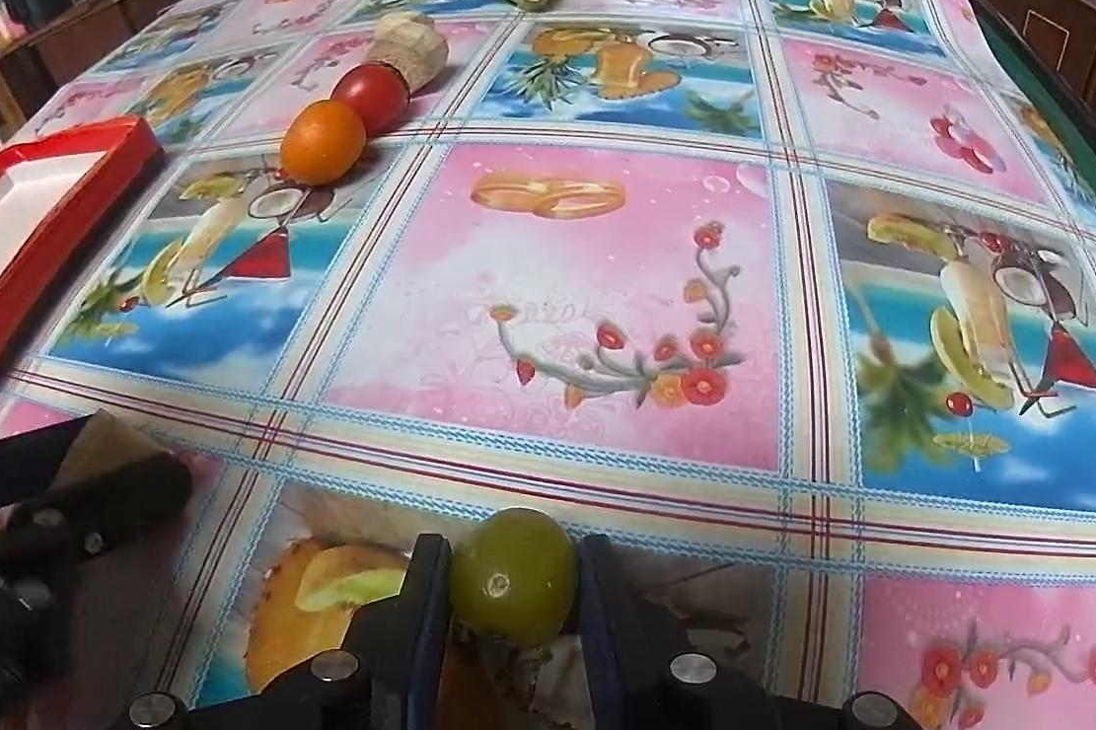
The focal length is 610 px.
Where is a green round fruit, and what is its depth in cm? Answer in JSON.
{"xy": [514, 590], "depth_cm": 10.3}
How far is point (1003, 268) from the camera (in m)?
0.159
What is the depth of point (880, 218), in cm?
17.8
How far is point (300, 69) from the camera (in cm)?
30.9
